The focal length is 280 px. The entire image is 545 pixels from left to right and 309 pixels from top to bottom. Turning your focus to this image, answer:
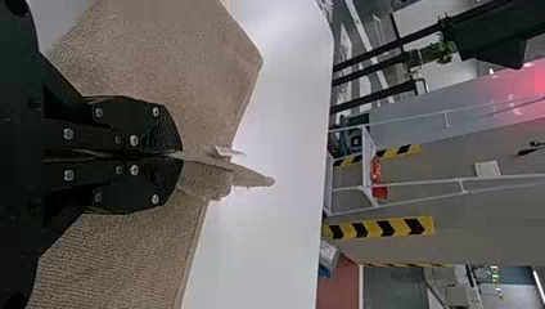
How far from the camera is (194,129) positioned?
0.880 ft

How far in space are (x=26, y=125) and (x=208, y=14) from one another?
26.3 cm

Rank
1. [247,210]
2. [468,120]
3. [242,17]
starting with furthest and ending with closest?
[468,120] > [242,17] > [247,210]

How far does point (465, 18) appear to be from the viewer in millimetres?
1636

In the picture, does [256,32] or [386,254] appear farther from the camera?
[386,254]

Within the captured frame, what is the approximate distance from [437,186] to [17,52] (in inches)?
87.05

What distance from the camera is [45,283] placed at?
15.9 centimetres

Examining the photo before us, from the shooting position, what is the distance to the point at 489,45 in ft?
5.193

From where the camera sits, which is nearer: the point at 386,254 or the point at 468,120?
the point at 468,120

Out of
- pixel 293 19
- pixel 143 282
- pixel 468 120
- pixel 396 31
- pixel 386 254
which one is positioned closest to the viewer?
pixel 143 282

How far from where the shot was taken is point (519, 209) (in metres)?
1.586

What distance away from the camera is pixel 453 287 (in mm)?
6511

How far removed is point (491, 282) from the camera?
10.108 meters

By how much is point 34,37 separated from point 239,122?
0.735ft

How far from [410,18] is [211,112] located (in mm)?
8803

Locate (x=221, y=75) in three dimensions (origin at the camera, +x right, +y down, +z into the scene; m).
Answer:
(-0.062, -0.088, 0.314)

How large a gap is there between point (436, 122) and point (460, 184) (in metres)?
0.680

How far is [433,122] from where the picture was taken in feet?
7.089

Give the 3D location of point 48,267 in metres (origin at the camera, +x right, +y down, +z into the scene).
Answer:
(-0.133, 0.066, 0.161)

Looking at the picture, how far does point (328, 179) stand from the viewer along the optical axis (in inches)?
91.55

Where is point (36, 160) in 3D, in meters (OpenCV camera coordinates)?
(-0.090, 0.003, 0.103)

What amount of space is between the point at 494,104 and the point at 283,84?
2.011 meters

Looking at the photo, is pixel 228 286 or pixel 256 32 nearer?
pixel 228 286
